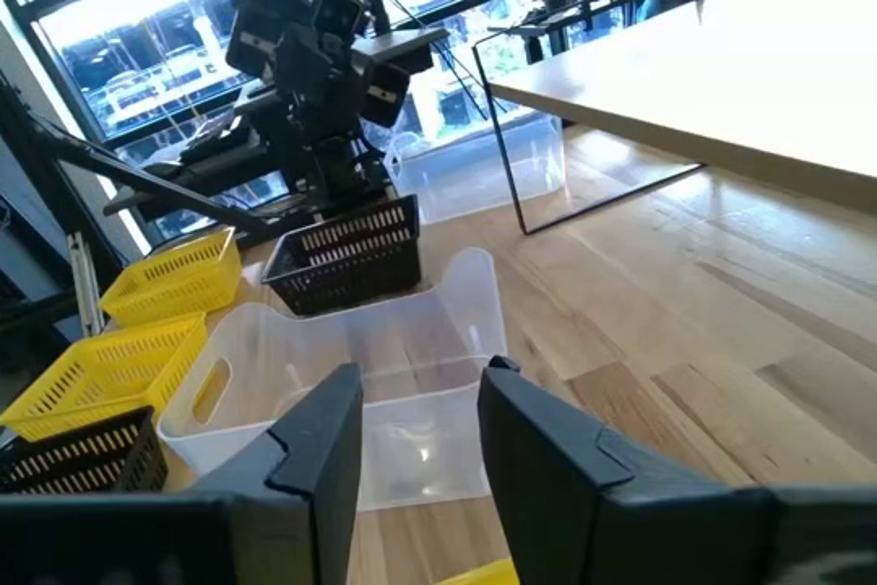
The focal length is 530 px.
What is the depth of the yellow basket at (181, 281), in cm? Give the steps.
Actual size ≈ 15.7 cm
Edge pixels: (105, 311), (239, 262)
Size in the image = √((239 − 105)² + (311 − 262)²) = 143 px
Distance from the camera = focal length × actual size / size in the image = 530 × 15.7 / 143 = 58.2 cm
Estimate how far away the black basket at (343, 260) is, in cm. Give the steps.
Actual size ≈ 14.6 cm
Edge pixels: (268, 284), (417, 239)
Size in the image = √((417 − 268)² + (284 − 239)²) = 156 px
Distance from the camera = focal length × actual size / size in the image = 530 × 14.6 / 156 = 49.6 cm
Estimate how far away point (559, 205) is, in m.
0.539
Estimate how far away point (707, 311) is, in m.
0.345
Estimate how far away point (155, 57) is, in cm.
251.6
